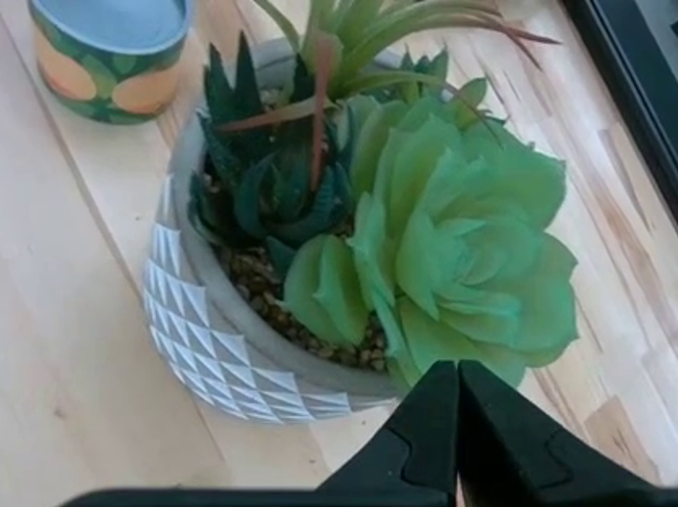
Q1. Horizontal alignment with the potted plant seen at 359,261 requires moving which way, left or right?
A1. Left, as far as I can tell.

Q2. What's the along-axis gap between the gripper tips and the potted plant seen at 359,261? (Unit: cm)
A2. That'd be 2.9 centimetres.

